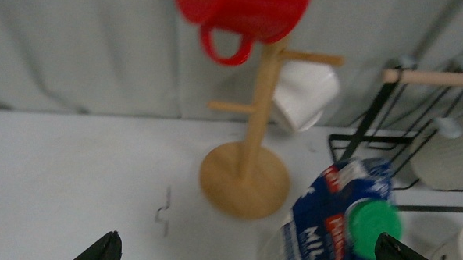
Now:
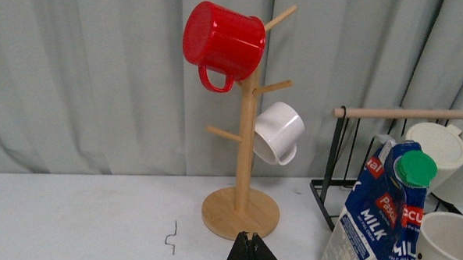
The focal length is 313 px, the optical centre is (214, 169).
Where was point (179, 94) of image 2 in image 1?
[171, 27]
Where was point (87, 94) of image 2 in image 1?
[39, 20]
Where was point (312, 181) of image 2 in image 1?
[331, 136]
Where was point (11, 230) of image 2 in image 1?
out of view
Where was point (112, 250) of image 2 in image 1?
[95, 227]
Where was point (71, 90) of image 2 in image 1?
[16, 14]
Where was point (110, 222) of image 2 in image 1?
[91, 188]
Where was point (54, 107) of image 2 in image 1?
out of view
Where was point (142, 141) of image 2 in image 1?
[124, 83]
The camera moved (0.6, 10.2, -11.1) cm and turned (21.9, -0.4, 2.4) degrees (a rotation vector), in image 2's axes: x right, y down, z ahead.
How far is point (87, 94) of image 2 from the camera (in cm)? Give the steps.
In image 1: (39, 20)
Lens distortion: small
With the camera's turn undone = (39, 20) rotated by (-21.9, 0.4, -2.4) degrees = (55, 156)
Disparity in y = 156 - 94 = 62 px
Pixels from centre = 156 - 169 = -13 px
Depth = (focal length · move down - pixels from centre · move ahead) / disparity = (313 · 10.2 - (-13) · (-11.1)) / 62 = (3192.6 - 144.3) / 62 = 3048.3 / 62 = 49.2 cm
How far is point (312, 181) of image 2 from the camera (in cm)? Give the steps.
In image 1: (331, 136)
Lens distortion: small
With the camera's turn undone = (331, 136) rotated by (-21.9, 0.4, -2.4) degrees = (338, 253)
Disparity in y = 253 - 181 = 72 px
Pixels from centre = 253 - 169 = 84 px
Depth = (focal length · move down - pixels from centre · move ahead) / disparity = (313 · 10.2 - 84 · (-11.1)) / 72 = (3192.6 - (-932.4)) / 72 = 4125 / 72 = 57.3 cm
